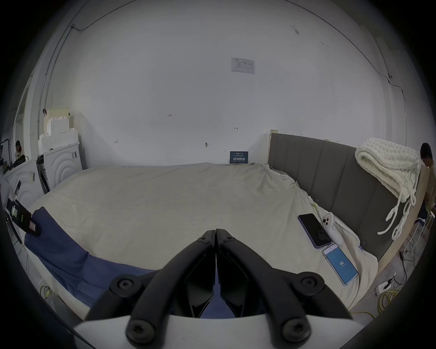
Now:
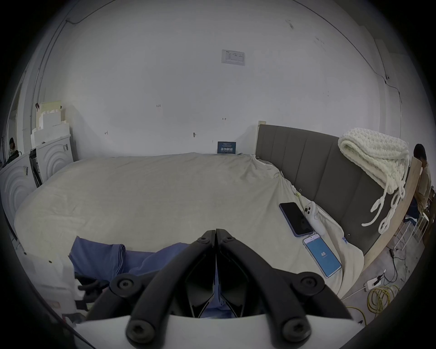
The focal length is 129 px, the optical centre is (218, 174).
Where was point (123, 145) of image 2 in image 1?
[133, 155]
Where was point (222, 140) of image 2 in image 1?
[234, 150]
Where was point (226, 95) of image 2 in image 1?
[238, 104]
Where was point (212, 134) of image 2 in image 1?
[224, 143]
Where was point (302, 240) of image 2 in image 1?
[322, 252]
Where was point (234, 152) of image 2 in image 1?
[246, 161]
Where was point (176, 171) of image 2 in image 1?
[190, 183]
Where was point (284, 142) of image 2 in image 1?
[298, 152]
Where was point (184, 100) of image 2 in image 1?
[196, 110]
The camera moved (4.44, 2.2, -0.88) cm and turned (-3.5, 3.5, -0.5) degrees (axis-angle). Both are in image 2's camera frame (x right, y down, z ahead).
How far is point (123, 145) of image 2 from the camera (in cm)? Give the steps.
Match in image 1: (133, 155)
Lens distortion: too large to triangulate
Estimated depth ≈ 107.3 cm
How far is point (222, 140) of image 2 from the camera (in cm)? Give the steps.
Match in image 1: (234, 150)
Lens distortion: small
With the camera's turn undone = (234, 150) rotated by (3.5, -3.5, 0.5) degrees = (226, 142)
Shift in x = 226 − 222 = 4 px, too small to triangulate
Estimated depth ≈ 119.4 cm
